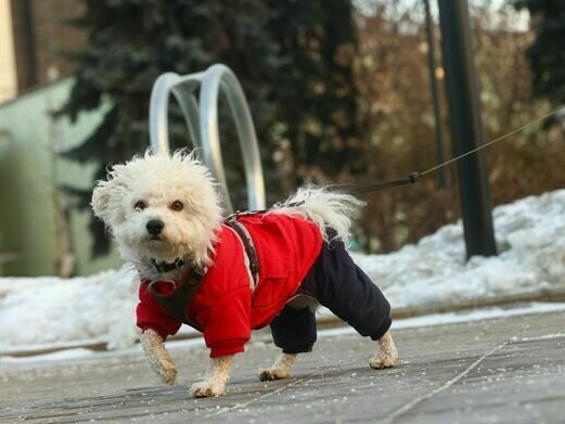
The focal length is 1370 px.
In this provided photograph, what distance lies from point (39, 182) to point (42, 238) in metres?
1.72

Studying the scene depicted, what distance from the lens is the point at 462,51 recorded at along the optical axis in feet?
45.9

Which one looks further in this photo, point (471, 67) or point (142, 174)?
point (471, 67)

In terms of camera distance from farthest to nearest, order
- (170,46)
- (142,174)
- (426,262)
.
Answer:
(170,46) → (426,262) → (142,174)

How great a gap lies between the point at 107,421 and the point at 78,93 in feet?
63.4

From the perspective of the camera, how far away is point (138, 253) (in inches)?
233

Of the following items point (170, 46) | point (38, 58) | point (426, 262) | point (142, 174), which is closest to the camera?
point (142, 174)

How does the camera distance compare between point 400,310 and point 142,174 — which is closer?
point 142,174

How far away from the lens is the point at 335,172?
27266 mm

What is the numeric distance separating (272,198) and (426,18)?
16.0ft

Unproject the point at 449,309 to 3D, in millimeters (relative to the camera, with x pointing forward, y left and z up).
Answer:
(12261, -1501, -877)

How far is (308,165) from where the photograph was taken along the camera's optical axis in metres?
27.3

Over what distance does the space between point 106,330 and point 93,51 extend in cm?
1115

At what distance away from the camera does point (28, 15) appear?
4162cm

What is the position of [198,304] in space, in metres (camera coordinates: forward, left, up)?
(5.88, 0.36, -0.39)

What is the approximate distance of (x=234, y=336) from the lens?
5797 millimetres

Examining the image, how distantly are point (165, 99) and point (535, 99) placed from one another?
15.6 metres

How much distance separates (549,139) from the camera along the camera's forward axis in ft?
89.6

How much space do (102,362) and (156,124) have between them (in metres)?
1.96

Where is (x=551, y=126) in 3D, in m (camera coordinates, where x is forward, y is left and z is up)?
(26.29, -5.19, 1.66)

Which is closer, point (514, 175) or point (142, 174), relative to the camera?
point (142, 174)

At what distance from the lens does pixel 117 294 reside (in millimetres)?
14371

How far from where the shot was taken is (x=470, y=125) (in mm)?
13821
